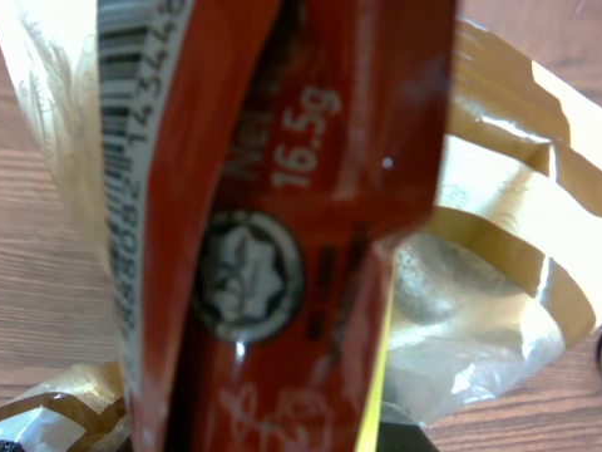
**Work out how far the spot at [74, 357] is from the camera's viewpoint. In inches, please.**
Roughly 11.7 inches

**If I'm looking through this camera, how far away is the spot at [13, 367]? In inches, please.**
Roughly 11.3 inches

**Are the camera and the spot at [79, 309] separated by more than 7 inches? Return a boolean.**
True

